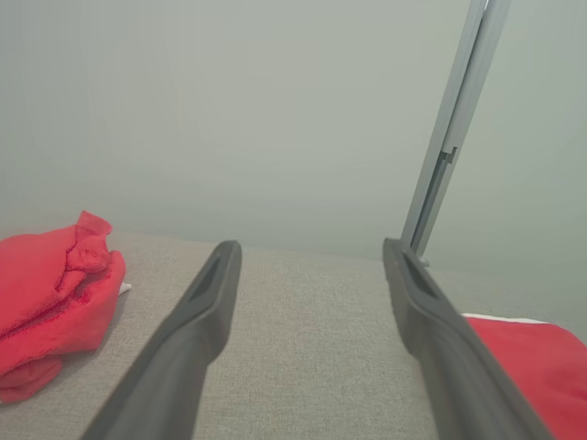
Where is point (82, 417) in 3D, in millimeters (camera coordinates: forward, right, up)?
(231, -130, -122)

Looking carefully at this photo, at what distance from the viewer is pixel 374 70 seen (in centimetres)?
63.0

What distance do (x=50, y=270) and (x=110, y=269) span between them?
4.8 cm

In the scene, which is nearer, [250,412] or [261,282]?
[250,412]

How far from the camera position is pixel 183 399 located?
69 mm

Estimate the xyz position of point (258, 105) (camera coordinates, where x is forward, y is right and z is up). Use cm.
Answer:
(64.6, -6.3, 20.5)

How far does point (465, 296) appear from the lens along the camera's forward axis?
0.429m

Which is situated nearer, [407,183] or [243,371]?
[243,371]

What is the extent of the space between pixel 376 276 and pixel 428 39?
45.0 cm

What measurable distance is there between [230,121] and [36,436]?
53.3 cm

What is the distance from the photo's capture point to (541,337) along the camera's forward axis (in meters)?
0.303

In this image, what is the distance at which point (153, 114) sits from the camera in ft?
2.101

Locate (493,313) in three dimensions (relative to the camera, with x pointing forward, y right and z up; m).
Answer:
(0.395, 0.224, -0.106)

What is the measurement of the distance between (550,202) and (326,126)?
52.6 centimetres

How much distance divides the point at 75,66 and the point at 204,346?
0.682 metres

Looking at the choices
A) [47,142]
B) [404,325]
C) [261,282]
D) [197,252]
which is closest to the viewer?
[404,325]

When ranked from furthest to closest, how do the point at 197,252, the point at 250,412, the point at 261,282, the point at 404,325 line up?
the point at 197,252 > the point at 261,282 > the point at 250,412 > the point at 404,325

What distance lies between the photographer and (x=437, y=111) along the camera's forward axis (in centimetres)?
66.9

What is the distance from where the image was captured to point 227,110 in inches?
25.41

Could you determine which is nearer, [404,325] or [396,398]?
[404,325]

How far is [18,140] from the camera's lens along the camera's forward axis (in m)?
0.644

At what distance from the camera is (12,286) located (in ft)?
0.819

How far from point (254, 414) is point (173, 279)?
0.176m
